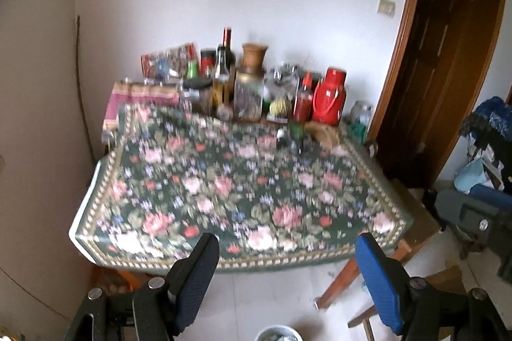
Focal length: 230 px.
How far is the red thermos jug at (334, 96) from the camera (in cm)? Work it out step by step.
True span: about 10.2 cm
Endpoints: (314, 92), (345, 99)
Span in the image = sqrt((345 - 314)^2 + (99 - 92)^2) = 32 px
Distance from the camera = focal length * true span / span in the image = 230 * 10.2 / 32 = 73.3 cm
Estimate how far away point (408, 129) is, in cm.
187.5
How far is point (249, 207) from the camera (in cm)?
46.0
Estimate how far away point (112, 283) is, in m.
0.723
